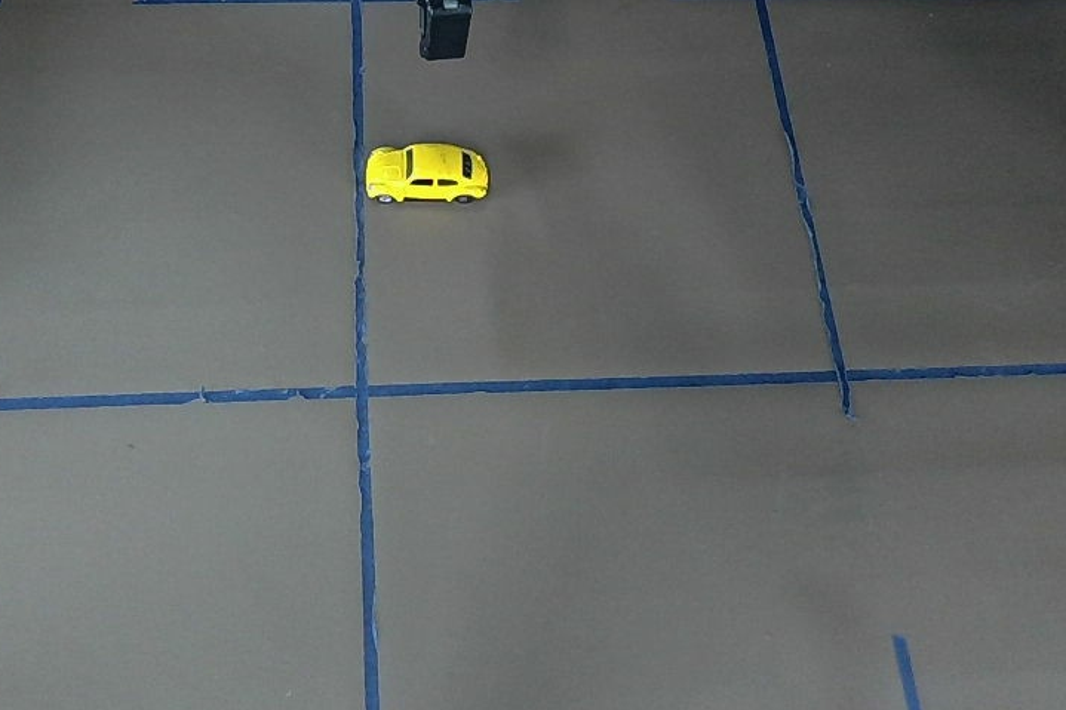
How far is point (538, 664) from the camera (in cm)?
75.2
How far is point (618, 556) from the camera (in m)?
0.791
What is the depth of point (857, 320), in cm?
87.9
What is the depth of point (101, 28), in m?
0.968
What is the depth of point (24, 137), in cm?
91.7
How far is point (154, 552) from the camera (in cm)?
77.7
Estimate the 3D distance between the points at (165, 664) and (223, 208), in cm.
37.2
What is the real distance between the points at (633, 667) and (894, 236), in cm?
44.8
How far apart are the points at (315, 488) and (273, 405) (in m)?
0.075
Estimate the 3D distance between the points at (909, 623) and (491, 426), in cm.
34.9
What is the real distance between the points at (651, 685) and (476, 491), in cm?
19.0
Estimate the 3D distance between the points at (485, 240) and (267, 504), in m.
0.288
